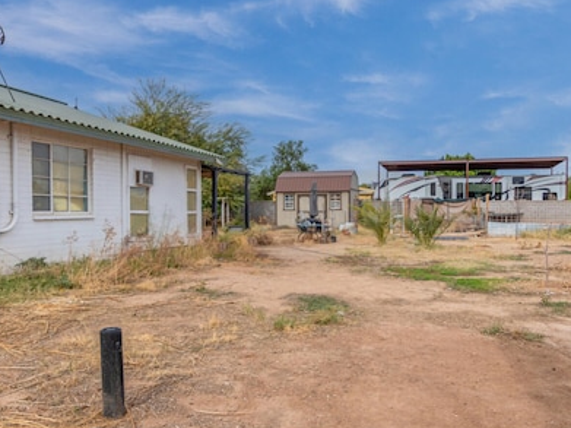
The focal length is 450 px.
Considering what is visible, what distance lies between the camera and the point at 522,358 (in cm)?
396

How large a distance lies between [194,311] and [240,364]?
2126 millimetres

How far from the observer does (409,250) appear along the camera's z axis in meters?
13.8

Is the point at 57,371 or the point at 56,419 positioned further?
the point at 57,371

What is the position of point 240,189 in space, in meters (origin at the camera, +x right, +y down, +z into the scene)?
(-2.68, -1.55, 27.49)

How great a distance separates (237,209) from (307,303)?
71.3 feet

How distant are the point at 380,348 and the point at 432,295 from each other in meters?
3.02

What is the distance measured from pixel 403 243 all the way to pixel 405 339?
1212 cm

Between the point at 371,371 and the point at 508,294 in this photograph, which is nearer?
the point at 371,371

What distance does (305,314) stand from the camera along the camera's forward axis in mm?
5669

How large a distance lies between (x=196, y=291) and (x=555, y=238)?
16.8 meters

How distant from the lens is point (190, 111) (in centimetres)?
2306

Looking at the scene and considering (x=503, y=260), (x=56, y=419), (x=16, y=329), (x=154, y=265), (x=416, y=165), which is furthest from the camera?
(x=416, y=165)

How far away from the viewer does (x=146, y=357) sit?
411 cm

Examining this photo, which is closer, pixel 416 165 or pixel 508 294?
pixel 508 294

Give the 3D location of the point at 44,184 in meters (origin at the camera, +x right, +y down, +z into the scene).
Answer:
(-4.57, -0.58, 8.87)

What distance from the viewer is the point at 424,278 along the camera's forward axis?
865 centimetres

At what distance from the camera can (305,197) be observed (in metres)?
31.0

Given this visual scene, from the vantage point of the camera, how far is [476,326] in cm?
510

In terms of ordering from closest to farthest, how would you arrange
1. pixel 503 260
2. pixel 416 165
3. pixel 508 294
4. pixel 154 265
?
pixel 508 294, pixel 154 265, pixel 503 260, pixel 416 165

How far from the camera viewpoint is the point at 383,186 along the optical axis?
30.6 meters

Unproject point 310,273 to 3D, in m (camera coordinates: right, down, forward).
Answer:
(0.55, 1.24, 9.40)

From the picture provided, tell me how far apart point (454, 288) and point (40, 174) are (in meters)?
7.92
